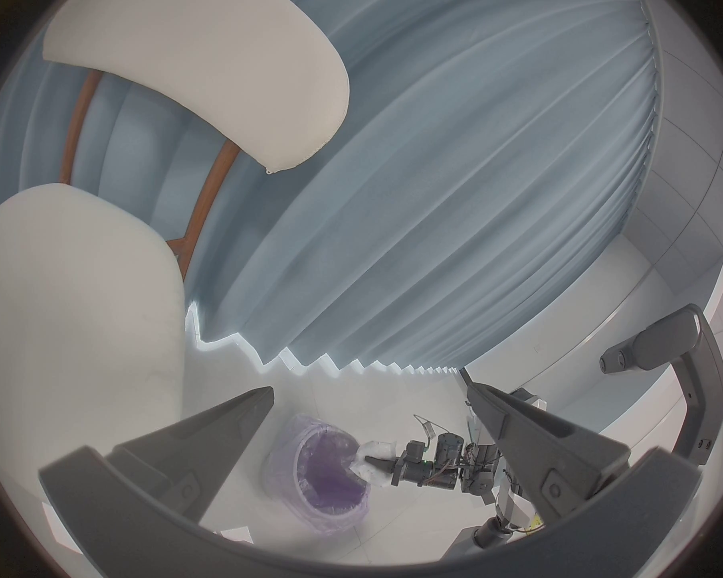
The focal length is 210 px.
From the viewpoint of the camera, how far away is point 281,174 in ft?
1.172

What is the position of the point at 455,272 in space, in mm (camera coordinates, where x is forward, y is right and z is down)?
(703, 339, -60)

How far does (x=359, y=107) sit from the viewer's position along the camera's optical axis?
0.905ft

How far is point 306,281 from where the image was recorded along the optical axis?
54.3 cm

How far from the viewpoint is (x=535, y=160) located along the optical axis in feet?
1.334

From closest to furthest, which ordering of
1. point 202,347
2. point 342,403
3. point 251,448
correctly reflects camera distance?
point 251,448, point 202,347, point 342,403

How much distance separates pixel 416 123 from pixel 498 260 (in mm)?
687

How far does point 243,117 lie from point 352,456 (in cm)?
71.1

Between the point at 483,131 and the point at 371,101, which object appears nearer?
the point at 371,101

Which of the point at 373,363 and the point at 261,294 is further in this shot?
the point at 373,363

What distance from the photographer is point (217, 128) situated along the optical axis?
195 millimetres

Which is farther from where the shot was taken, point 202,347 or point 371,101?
point 202,347

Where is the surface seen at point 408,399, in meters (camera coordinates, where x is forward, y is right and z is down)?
(1.245, 0.309, 0.731)

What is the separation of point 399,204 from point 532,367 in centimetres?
273.5

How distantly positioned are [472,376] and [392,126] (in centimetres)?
285.6

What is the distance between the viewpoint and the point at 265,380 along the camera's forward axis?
0.670 m

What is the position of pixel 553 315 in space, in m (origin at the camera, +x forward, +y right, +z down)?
(1.899, 2.307, 0.321)

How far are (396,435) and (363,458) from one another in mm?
679

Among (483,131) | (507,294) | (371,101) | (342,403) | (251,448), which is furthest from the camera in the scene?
(507,294)

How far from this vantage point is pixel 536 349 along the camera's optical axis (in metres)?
1.957

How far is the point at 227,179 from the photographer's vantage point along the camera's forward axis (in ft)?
0.925

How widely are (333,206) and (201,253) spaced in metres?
0.306

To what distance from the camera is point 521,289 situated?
111.0 cm
